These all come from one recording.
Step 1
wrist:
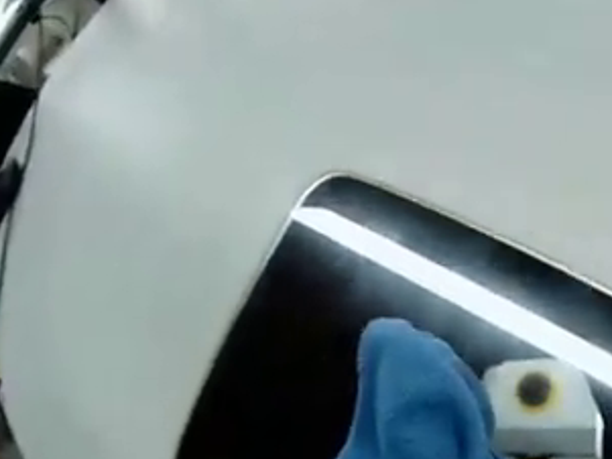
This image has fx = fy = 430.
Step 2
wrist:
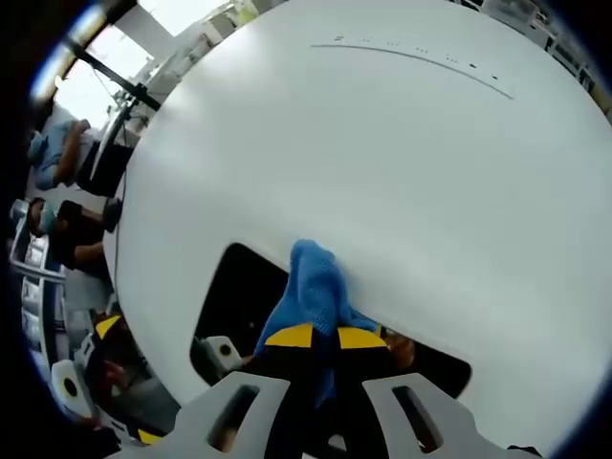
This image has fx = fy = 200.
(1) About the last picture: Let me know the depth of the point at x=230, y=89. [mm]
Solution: About 240 mm
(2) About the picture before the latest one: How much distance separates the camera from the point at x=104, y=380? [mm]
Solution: About 219 mm
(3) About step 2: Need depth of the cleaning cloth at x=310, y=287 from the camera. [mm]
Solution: About 110 mm
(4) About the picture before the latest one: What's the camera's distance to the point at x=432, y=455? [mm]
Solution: About 94 mm
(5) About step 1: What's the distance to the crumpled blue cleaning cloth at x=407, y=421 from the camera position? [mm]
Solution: About 99 mm
